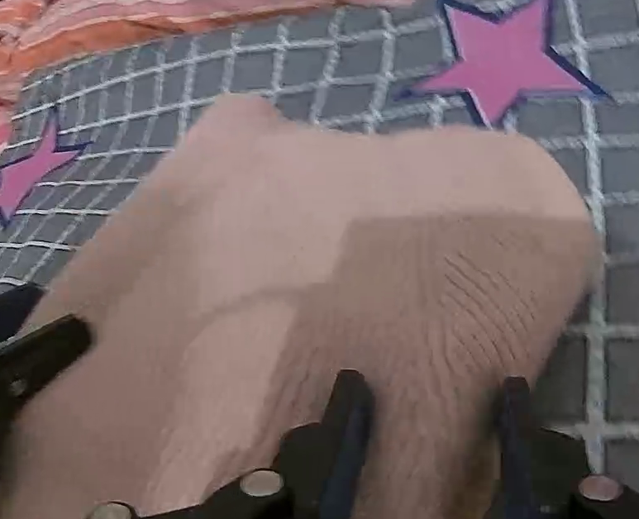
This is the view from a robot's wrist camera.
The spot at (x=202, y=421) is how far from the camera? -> 13.4 cm
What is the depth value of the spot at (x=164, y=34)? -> 44.4 cm
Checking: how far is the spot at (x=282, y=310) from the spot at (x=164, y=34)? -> 39.4 cm
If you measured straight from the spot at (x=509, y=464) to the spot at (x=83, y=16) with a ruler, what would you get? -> 60.9 cm
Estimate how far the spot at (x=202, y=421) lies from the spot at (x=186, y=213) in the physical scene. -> 11.8 cm
